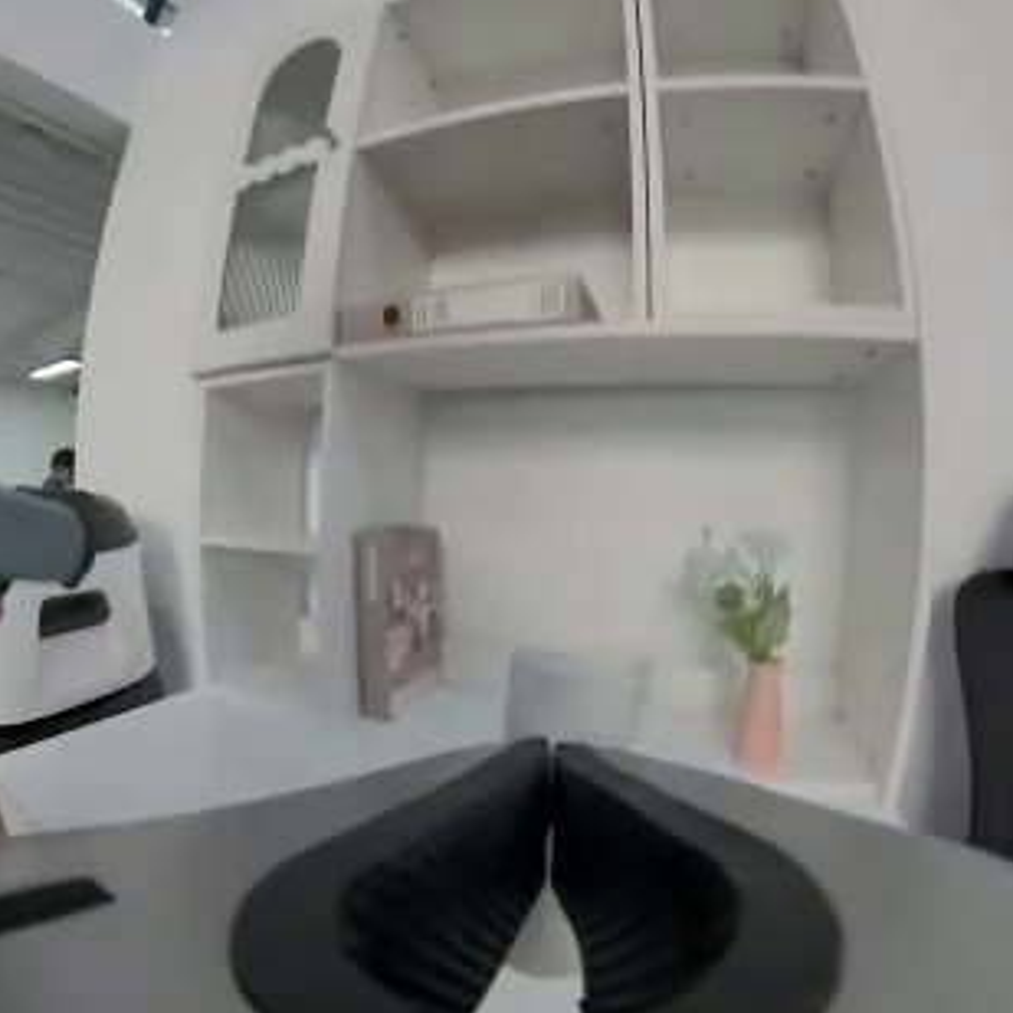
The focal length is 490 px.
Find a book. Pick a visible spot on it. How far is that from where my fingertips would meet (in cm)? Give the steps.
Where the fingertips would meet: pixel (533, 743), depth ≈ 10.7 cm
Book: pixel (395, 624), depth ≈ 69.7 cm
Ahead = object depth - fingertip depth = 69.7 - 10.7 = 59.0 cm
Right of the fingertips ≈ -24.1 cm
Down from the fingertips ≈ 11.5 cm
Total distance = sqrt(ahead^2 + right^2 + down^2) = sqrt(59.0^2 + (-24.1)^2 + 11.5^2) = 64.8 cm
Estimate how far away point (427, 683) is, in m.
0.786
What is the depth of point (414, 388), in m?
0.809
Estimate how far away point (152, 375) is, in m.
1.054
